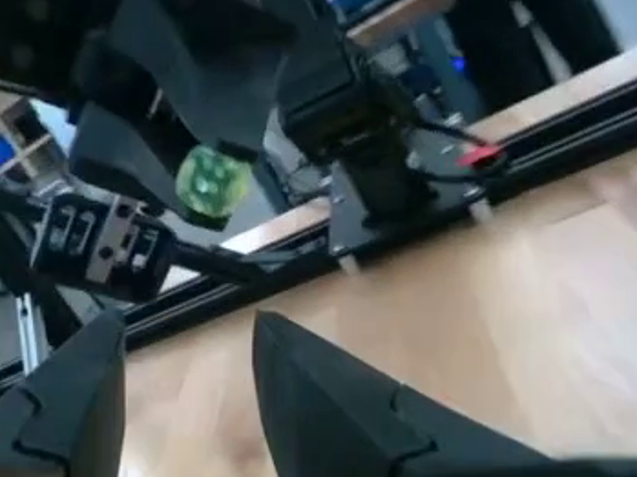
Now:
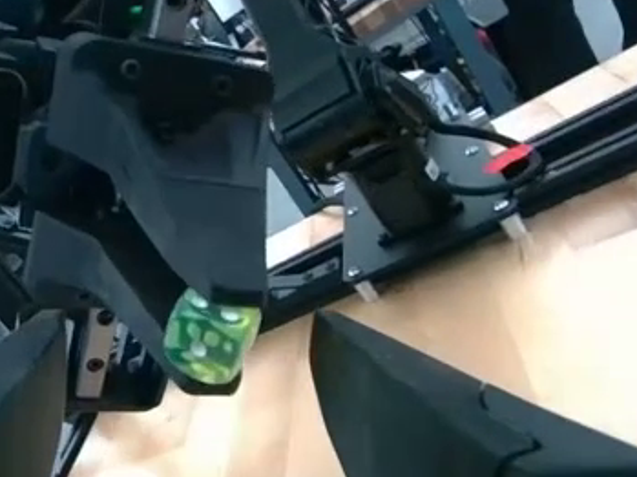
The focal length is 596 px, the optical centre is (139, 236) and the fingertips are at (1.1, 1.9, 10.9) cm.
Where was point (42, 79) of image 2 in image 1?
out of view
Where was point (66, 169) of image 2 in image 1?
[117, 77]
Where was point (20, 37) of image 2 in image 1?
out of view
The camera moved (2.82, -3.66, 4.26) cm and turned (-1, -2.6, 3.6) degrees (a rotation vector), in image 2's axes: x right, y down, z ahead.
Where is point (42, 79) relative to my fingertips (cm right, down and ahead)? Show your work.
Match in image 1: out of view, so can't triangulate
Estimated depth ≈ 17.5 cm
Right of the camera = (x - centre x) * depth / focal length = (42 - 139) * 17.5 / 596 = -2.8 cm
Down from the camera = (y - centre y) * depth / focal length = (79 - 236) * 17.5 / 596 = -4.6 cm
Offset = (right, down, depth) - fingertips = (-2.8, -4.6, 17.5) - (1.1, 1.9, 10.9) = (-3.9, -6.5, 6.6) cm
Between the fingers? no
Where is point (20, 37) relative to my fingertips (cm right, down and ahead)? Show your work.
Match in image 1: out of view, so can't triangulate
Estimated depth ≈ 17.7 cm
Right of the camera = (x - centre x) * depth / focal length = (20 - 139) * 17.7 / 596 = -3.5 cm
Down from the camera = (y - centre y) * depth / focal length = (37 - 236) * 17.7 / 596 = -5.9 cm
Offset = (right, down, depth) - fingertips = (-3.5, -5.9, 17.7) - (1.1, 1.9, 10.9) = (-4.6, -7.8, 6.8) cm
Between the fingers? no
